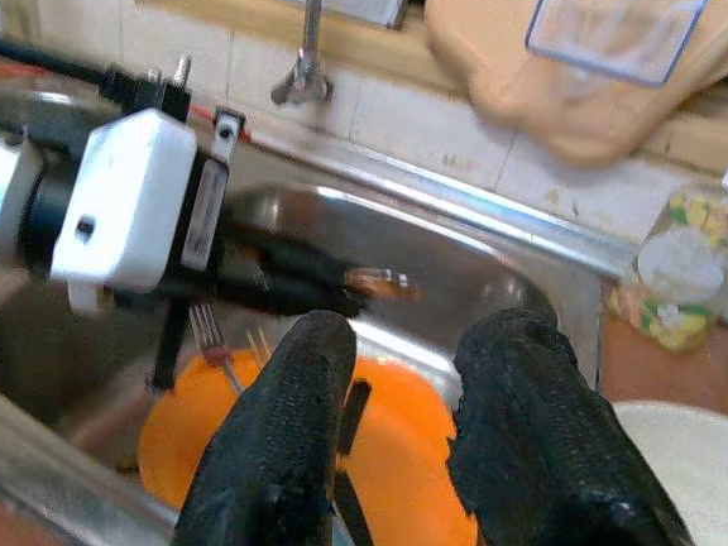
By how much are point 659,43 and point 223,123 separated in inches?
15.88

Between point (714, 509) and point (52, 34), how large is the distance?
3.189 ft

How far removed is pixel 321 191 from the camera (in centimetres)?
56.1

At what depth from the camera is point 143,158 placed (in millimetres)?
132

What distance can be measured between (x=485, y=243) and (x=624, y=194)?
155mm

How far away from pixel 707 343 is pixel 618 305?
84mm

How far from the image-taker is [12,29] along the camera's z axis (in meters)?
0.780

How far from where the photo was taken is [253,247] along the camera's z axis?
0.693 feet

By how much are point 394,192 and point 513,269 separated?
0.169 m

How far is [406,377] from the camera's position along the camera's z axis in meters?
0.458

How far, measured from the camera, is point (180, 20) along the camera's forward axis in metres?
0.686

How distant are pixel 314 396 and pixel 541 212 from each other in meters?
0.535

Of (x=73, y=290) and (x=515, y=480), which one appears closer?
(x=515, y=480)

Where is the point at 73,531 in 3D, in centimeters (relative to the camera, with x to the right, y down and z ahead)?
(-11.8, 10.5, 20.5)

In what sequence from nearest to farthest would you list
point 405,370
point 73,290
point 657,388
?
point 73,290
point 657,388
point 405,370

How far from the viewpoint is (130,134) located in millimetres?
139

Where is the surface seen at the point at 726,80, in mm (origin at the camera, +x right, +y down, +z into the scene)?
(363, -193, 509)

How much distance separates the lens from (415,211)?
55.1 centimetres

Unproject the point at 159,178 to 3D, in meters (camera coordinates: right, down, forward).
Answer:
(-0.054, -0.025, 0.134)

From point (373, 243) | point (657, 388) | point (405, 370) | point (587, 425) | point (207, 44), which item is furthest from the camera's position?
point (207, 44)

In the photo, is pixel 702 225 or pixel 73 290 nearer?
pixel 73 290

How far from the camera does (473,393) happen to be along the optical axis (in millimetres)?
87
